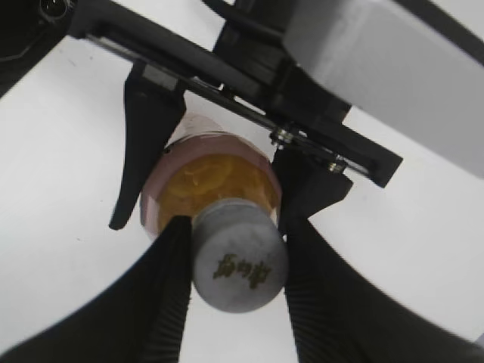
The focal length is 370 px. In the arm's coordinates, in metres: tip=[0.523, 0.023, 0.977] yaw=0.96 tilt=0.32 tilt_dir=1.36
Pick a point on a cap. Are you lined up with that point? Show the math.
Cap: pixel (240, 265)
Going straight down, the gripper lands at: (240, 245)
Error right in the picture ≈ -0.004 m
Error up in the picture ≈ 0.001 m
Picture right, in the arm's axes = (cos(yaw), sin(yaw)) = (cos(0.96), sin(0.96)) = (0.574, 0.819)
Picture up, in the arm's axes = (-sin(yaw), cos(yaw)) = (-0.819, 0.574)
Move = error right × picture right + error up × picture up = -0.004 × (0.574, 0.819) + 0.001 × (-0.819, 0.574) = (-0.003, -0.003) m
Target = tip + move = (0.523, 0.023) + (-0.003, -0.003) = (0.520, 0.020) m
Distance to move = √((-0.003)² + (-0.003)²) = 0.004 m
Lined up (within 0.02 m)? 0.004 < 0.02, so yes
